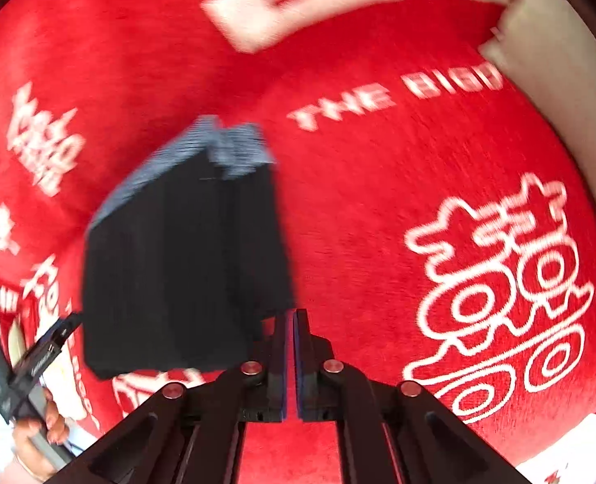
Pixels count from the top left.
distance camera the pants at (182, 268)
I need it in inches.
About 7.0 in from the camera.

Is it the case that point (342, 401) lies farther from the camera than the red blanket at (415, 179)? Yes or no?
No

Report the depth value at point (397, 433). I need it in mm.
54 mm or so.

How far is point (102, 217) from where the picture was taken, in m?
That's 0.229 m.

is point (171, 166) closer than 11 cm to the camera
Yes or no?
No

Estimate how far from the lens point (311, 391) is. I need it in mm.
Depth: 69 mm.

